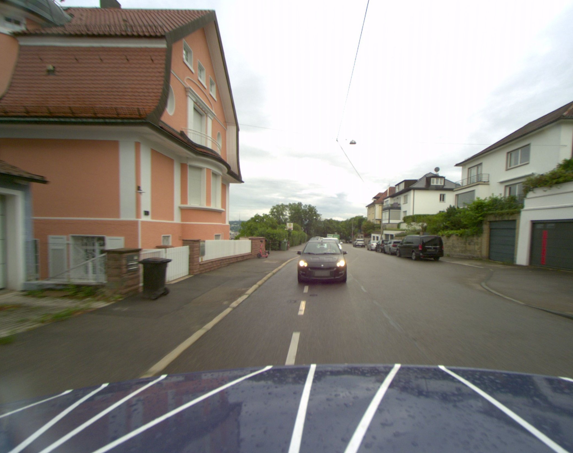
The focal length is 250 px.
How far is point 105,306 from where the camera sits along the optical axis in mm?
5727

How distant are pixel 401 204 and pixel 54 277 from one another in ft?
173

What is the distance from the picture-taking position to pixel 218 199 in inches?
560

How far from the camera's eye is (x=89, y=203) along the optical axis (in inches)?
373

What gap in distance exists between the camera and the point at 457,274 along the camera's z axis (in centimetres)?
1092

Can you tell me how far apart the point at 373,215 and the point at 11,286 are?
2954 inches

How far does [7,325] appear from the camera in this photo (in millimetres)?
4676

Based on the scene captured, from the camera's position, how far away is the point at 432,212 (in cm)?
4428

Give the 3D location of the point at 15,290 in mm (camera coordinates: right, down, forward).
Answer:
(-5817, 1417, 6064)

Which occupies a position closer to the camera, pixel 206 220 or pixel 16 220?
pixel 16 220

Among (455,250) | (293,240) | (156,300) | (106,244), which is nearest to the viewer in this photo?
(156,300)

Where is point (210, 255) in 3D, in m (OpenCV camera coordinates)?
(-3.04, 1.21, 10.62)

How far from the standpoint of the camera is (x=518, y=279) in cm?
925

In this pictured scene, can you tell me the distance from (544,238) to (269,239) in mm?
19991

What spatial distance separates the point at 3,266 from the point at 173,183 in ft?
20.2

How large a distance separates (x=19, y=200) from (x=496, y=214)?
21510mm

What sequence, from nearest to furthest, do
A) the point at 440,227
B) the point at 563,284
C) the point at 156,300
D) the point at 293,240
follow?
1. the point at 156,300
2. the point at 563,284
3. the point at 440,227
4. the point at 293,240

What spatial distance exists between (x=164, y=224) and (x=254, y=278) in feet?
14.1

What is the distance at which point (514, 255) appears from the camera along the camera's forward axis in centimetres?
1369

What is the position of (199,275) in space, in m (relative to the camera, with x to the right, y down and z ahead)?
(-3.11, 1.82, 9.49)

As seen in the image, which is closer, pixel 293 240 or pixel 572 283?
pixel 572 283

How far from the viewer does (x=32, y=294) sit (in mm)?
6048

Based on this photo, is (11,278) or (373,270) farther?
(373,270)
